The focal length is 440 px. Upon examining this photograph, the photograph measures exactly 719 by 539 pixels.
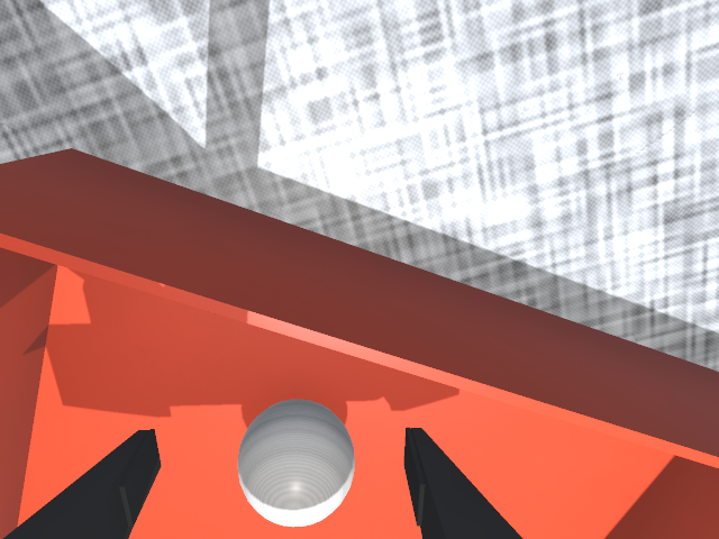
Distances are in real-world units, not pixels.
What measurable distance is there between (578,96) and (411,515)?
0.565ft

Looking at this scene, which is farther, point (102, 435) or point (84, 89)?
point (102, 435)

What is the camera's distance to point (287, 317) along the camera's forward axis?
8.4 cm

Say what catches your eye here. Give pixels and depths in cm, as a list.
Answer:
- ball (296, 463): 13.1 cm

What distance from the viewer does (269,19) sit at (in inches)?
4.73

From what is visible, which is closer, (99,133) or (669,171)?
(99,133)

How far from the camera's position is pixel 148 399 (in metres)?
0.16

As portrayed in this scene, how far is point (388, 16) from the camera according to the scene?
12.3cm

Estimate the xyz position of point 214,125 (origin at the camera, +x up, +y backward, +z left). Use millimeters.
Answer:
(43, -129, 44)

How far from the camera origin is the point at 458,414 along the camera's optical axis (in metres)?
0.17

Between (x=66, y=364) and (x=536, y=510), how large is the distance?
0.653 ft

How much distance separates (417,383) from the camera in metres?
0.17

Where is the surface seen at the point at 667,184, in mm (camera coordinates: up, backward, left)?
(27, -150, -98)

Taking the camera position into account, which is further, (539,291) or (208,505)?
(208,505)

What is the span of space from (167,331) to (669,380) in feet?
0.53

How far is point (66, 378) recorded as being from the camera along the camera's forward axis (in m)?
0.15

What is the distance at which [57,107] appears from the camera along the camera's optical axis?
0.12 m

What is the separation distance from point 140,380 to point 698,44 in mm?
206
